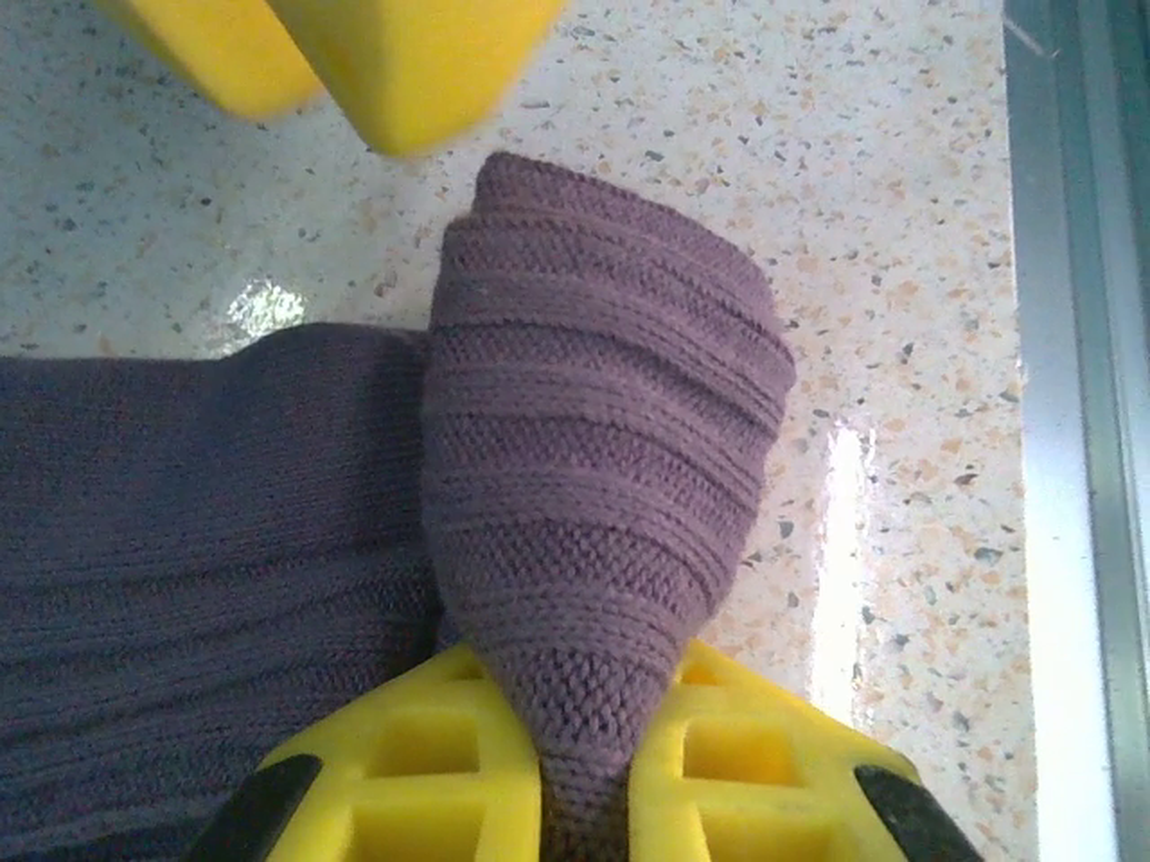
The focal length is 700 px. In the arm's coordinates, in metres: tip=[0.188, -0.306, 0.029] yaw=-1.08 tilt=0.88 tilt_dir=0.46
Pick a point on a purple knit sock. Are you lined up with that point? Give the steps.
Purple knit sock: pixel (613, 369)
Spot straight below the gripper: (584, 686)
Gap right in the picture ≈ 0.001 m
Gap up in the picture ≈ 0.032 m
Picture right, in the arm's axes = (cos(yaw), sin(yaw)) = (cos(-1.08), sin(-1.08)) = (0.471, -0.882)
Picture up, in the arm's axes = (-sin(yaw), cos(yaw)) = (0.882, 0.471)
Move = gap right × picture right + gap up × picture up = 0.001 × (0.471, -0.882) + 0.032 × (0.882, 0.471) = (0.029, 0.014) m
New position = tip + move = (0.188, -0.306) + (0.029, 0.014) = (0.217, -0.292) m
Length of the move = √(0.029² + 0.014²) = 0.032 m
Lined up (within 0.02 m)? 0.032 ≥ 0.02, so no
